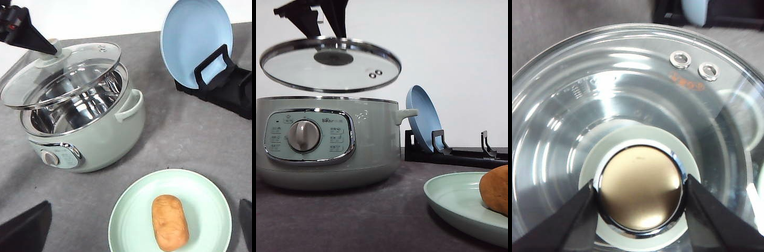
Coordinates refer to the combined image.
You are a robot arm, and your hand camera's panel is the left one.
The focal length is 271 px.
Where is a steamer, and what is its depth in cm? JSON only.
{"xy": [90, 128], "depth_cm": 48.1}
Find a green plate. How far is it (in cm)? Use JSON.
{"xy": [202, 192], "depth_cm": 47.1}
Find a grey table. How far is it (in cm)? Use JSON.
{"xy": [200, 133], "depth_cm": 57.0}
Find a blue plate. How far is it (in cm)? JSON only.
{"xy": [194, 33], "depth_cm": 61.6}
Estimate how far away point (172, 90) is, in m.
0.684
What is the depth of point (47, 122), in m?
0.579
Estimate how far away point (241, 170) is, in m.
0.487
